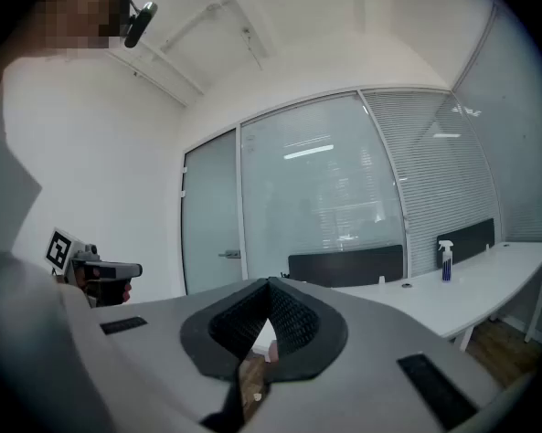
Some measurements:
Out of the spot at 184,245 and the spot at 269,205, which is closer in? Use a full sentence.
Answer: Comparing how far the spot at 184,245 and the spot at 269,205 are from the camera, the nearer is the spot at 269,205.
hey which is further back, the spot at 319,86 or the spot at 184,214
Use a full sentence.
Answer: Seen from the camera, of the spot at 319,86 and the spot at 184,214 the further one is the spot at 184,214.
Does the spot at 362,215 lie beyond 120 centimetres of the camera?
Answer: No.
